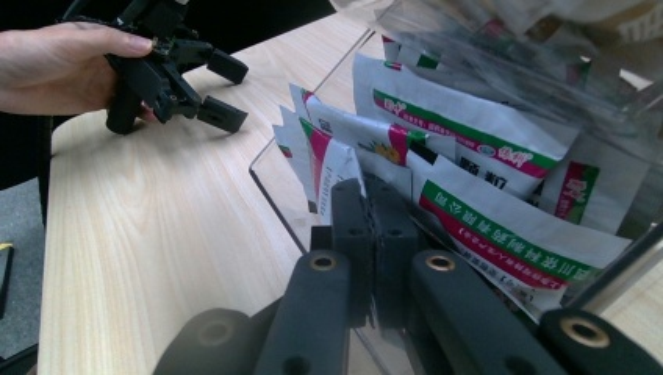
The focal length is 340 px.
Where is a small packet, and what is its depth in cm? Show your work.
Position in the image: (512, 147)
Opposite edges: (353, 92), (554, 166)
Span in pixels = √((554 - 353)² + (166 - 92)²) = 214 px
Actual span ≈ 6.1 cm
Depth = focal length × actual span / span in pixels = 340 × 6.1 / 214 = 9.7 cm
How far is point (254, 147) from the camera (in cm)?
30.2
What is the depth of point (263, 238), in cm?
23.1
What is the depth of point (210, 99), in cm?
29.4
